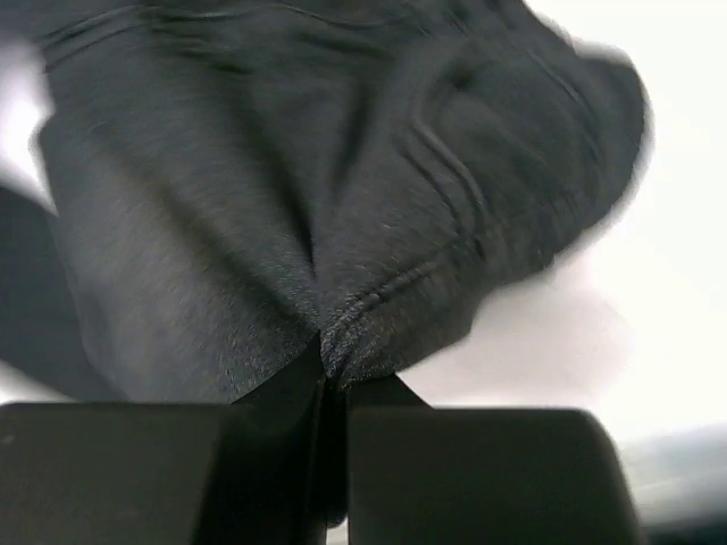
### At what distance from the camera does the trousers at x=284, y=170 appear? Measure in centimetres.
23.7 centimetres

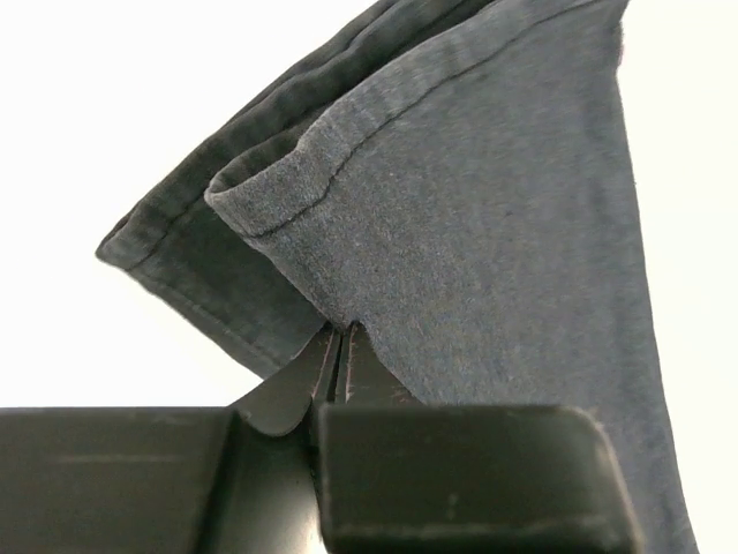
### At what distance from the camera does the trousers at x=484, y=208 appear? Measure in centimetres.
16.8 centimetres

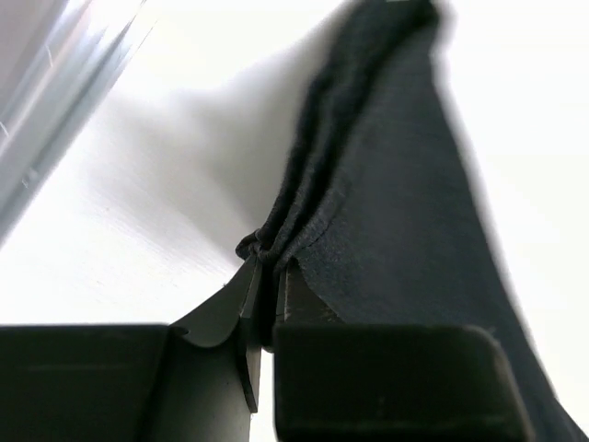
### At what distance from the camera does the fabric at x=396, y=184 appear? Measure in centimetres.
27.6 centimetres

